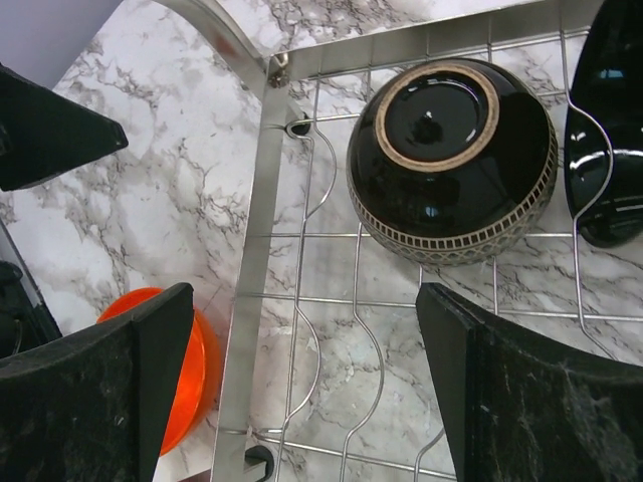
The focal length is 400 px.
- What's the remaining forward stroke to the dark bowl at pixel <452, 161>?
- about 0.051 m
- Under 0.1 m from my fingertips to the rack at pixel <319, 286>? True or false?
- false
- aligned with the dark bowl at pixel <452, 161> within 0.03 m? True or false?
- false
